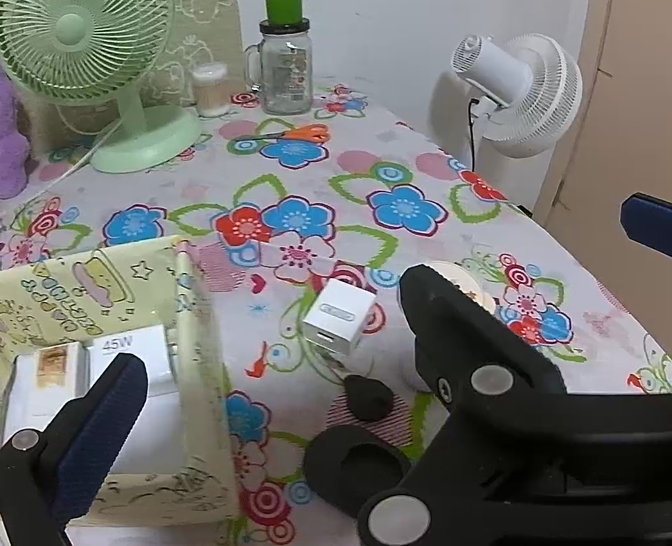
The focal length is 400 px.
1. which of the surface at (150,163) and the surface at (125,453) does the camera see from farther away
the surface at (150,163)
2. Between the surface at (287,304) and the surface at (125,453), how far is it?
about 0.171 m
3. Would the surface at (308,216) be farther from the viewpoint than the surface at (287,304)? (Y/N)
Y
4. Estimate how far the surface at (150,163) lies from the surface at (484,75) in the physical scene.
about 0.618 m
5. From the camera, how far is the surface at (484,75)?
about 0.659 m
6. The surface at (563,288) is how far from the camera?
about 0.334 m
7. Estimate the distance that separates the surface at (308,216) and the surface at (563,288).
about 0.263 m
